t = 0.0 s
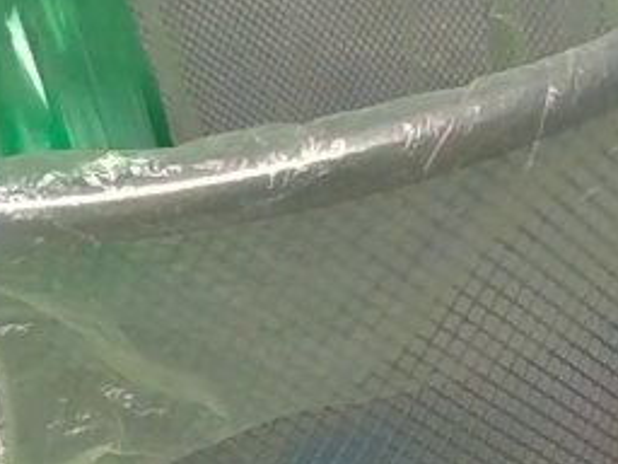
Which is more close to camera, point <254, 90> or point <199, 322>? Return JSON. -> {"value": "point <199, 322>"}
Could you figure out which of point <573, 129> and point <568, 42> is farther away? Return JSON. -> {"value": "point <568, 42>"}
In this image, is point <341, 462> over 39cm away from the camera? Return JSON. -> {"value": false}
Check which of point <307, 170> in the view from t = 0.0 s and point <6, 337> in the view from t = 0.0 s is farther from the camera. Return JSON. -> {"value": "point <6, 337> in the view from t = 0.0 s"}
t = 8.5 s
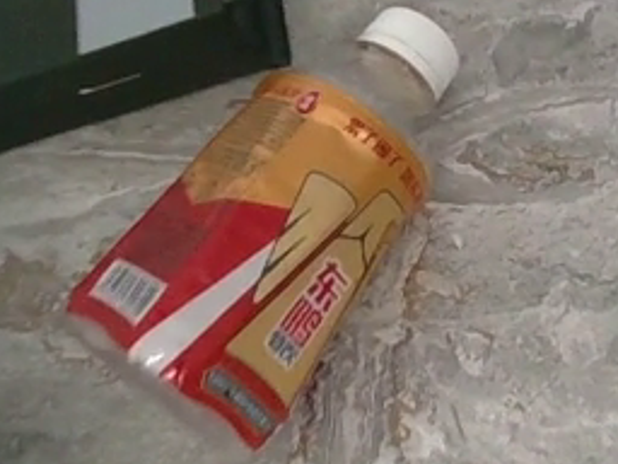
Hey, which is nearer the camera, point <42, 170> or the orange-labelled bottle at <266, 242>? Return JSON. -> {"value": "orange-labelled bottle at <266, 242>"}
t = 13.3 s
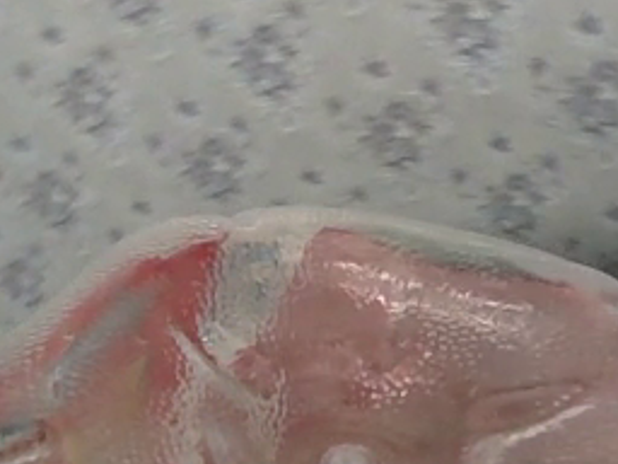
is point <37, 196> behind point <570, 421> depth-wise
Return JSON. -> {"value": true}
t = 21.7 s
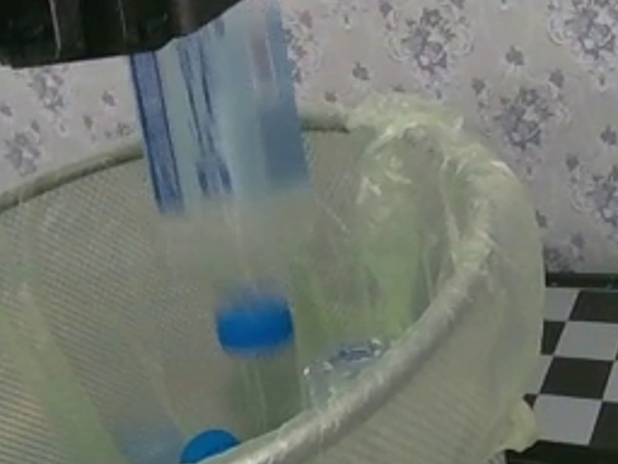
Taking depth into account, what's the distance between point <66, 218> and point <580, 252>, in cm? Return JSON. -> {"value_cm": 41.1}
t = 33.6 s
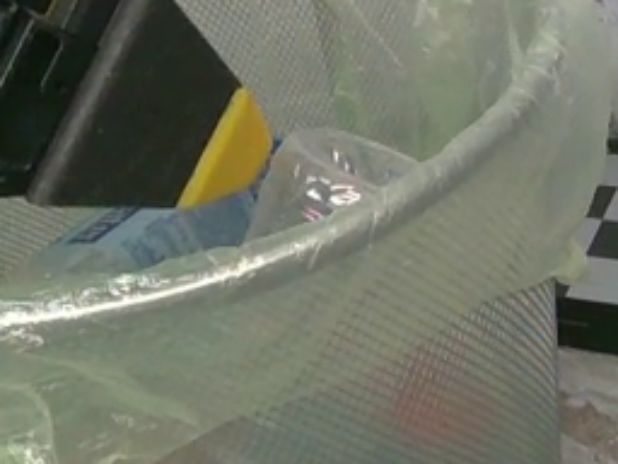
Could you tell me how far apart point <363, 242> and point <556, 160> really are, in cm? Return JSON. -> {"value_cm": 7.6}
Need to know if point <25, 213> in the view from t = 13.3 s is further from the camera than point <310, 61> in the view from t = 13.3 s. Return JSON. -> {"value": true}
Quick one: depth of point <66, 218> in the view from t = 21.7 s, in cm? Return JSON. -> {"value_cm": 44.7}
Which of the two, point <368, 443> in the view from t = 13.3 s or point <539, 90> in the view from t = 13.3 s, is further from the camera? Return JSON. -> {"value": "point <539, 90> in the view from t = 13.3 s"}
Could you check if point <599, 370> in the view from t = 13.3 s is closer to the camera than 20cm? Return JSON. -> {"value": true}
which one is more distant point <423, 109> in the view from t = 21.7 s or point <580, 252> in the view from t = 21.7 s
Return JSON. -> {"value": "point <580, 252> in the view from t = 21.7 s"}
